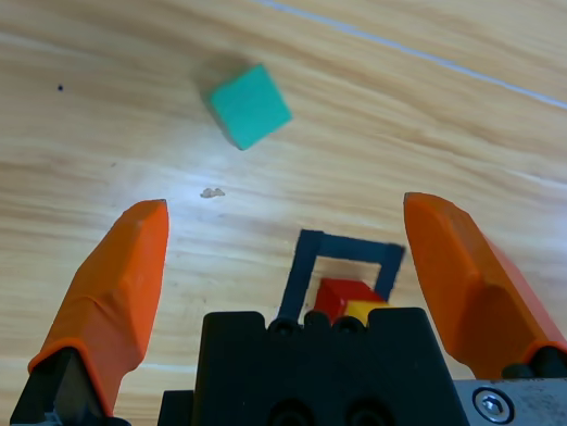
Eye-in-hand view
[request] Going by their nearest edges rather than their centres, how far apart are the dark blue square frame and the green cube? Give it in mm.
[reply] 98 millimeters
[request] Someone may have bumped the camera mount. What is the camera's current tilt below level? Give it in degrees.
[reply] 64 degrees
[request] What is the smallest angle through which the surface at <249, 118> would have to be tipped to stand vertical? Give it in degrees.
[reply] 89 degrees
